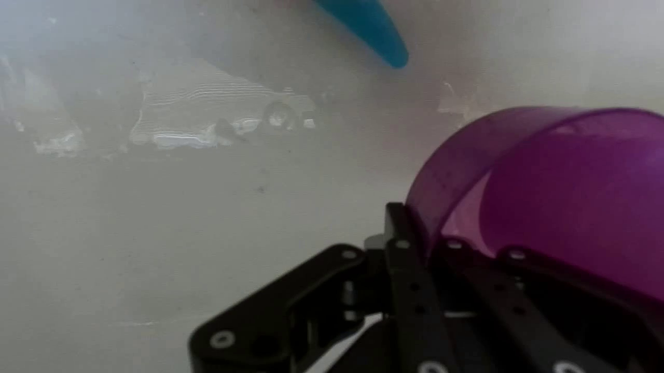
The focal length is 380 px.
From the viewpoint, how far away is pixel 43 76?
17.7 centimetres

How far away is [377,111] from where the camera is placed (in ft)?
0.740

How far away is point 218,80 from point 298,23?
0.050m

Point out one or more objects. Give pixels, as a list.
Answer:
- bowl (448,168)

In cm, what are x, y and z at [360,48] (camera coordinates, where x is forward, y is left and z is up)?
(20.3, -1.4, 7.5)

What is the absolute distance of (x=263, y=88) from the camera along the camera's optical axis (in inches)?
8.00

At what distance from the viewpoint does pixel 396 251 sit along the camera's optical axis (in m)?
0.122

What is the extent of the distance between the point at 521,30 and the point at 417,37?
63 millimetres

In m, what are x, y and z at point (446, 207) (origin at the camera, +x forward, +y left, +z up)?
(0.128, -0.038, -0.007)

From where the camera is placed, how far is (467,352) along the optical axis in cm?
8.4

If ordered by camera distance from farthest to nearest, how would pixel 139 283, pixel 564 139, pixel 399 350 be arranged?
1. pixel 139 283
2. pixel 564 139
3. pixel 399 350

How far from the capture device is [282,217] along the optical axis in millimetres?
253

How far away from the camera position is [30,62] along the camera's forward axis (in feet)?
0.566

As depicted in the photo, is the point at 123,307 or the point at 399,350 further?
the point at 123,307

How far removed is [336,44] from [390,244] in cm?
12.0

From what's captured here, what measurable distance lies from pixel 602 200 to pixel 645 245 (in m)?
0.026

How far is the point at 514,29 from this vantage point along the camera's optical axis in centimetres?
21.6

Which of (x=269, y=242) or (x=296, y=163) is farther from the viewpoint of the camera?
(x=269, y=242)
